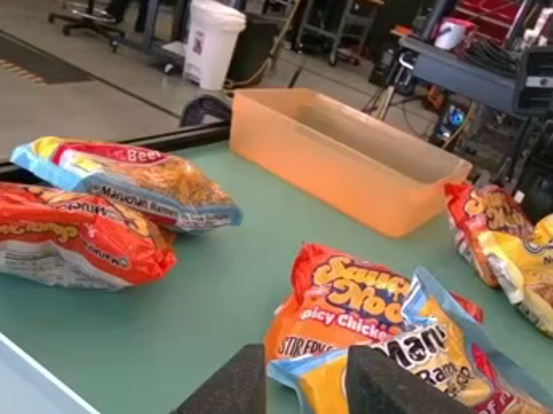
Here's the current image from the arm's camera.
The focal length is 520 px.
Question: How much do the fingers need to go left or right to get in line with the yellow Maruchan packet seen at [550, 273]? Roughly is fine.
Answer: right by 253 millimeters

Question: How far in the gripper's pointing direction does the yellow Maruchan packet seen at [550, 273] lie beyond the fingertips? Roughly is fine.
Answer: around 349 millimeters

